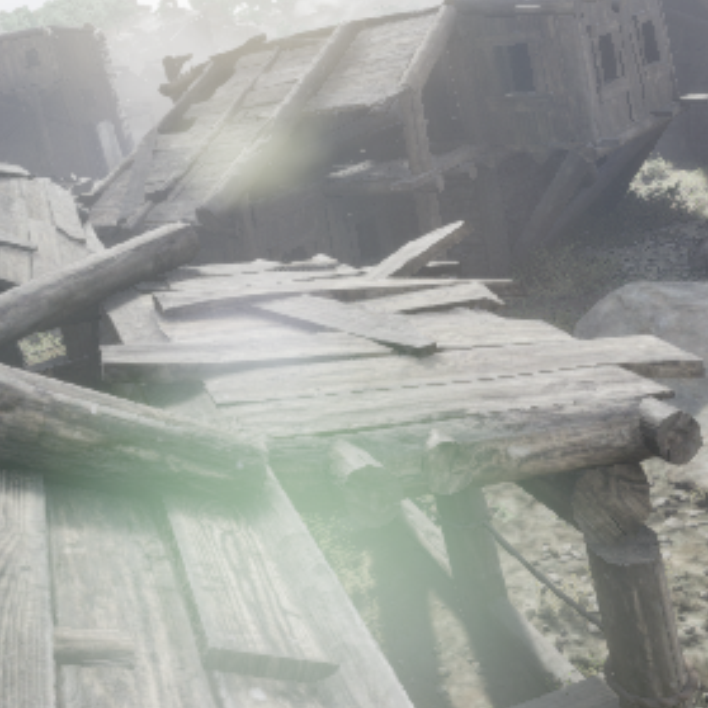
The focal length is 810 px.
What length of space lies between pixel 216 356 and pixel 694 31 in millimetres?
23076

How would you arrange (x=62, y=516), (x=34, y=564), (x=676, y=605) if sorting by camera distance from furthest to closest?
(x=676, y=605)
(x=62, y=516)
(x=34, y=564)

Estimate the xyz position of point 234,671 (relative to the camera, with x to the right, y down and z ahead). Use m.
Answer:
(-0.37, 0.90, 2.51)

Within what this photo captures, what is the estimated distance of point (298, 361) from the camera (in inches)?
207

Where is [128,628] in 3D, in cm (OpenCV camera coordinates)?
(-69, 80, 250)

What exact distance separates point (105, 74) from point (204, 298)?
4237 cm

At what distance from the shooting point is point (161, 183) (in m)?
16.4

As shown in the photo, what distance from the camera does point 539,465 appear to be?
470cm

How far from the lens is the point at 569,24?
14682mm

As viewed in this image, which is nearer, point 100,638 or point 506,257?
point 100,638

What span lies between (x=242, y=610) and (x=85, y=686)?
25.9 inches

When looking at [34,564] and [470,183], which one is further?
[470,183]

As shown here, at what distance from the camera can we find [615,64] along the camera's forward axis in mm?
16127

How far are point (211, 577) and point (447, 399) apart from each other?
2259 millimetres

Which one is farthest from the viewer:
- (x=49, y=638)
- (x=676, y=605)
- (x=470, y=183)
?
(x=470, y=183)

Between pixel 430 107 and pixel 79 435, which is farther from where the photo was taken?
pixel 430 107

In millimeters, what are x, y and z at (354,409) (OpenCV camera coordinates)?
(-25, 277, 4617)

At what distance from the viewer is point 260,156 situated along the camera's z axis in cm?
1492

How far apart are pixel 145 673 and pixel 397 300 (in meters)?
4.82

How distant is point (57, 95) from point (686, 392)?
137 feet

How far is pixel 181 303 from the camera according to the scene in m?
6.51

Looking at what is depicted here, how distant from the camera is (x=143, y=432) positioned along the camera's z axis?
339 cm

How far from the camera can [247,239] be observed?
15037mm
